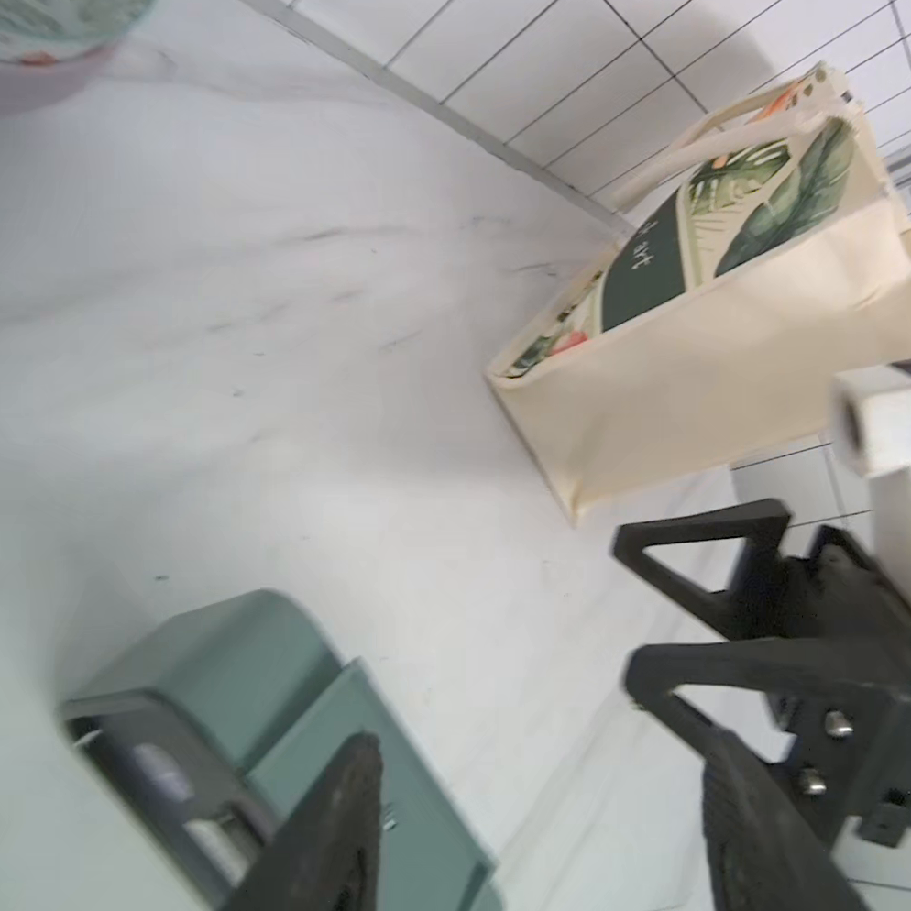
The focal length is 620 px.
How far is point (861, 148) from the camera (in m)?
0.333
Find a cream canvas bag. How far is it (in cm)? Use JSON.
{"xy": [675, 366], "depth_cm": 39.3}
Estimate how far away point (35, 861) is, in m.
0.198
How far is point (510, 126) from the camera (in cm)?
55.6
